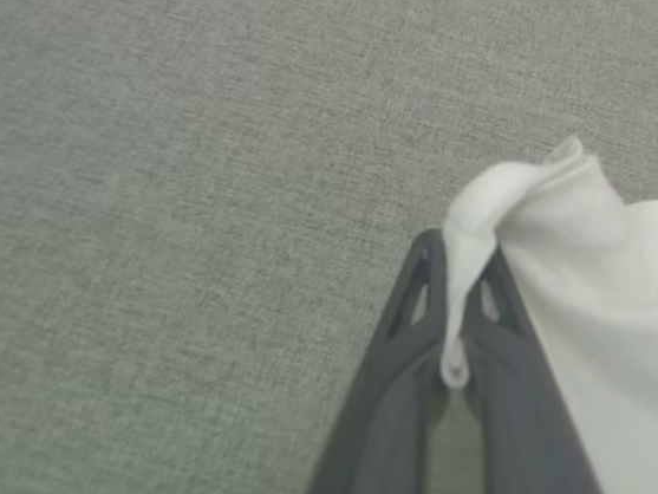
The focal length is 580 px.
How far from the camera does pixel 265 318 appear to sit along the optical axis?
161mm

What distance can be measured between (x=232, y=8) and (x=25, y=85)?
0.07 meters

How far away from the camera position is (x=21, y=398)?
161 millimetres

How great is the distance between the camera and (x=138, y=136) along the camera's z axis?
186mm

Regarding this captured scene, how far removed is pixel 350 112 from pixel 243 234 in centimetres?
5.0

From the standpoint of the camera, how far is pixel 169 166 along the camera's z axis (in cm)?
18.2

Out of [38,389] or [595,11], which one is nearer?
[38,389]

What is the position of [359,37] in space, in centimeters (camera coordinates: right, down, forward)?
(1.0, -7.2, 19.9)

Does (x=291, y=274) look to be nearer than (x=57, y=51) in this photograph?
Yes

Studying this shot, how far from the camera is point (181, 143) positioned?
0.18 meters

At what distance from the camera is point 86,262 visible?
0.17m

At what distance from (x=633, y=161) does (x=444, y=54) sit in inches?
2.90

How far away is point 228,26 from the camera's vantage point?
0.20m

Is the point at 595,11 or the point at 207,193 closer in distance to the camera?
the point at 207,193

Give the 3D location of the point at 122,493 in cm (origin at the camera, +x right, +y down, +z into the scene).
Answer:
(-4.5, 5.6, 15.0)

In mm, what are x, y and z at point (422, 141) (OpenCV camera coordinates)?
(28, -33, 178)

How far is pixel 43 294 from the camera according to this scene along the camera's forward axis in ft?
0.56

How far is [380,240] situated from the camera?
0.17 m

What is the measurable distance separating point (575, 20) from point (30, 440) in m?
0.21

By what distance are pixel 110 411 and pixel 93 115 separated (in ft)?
0.28

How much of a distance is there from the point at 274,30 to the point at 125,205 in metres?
0.07
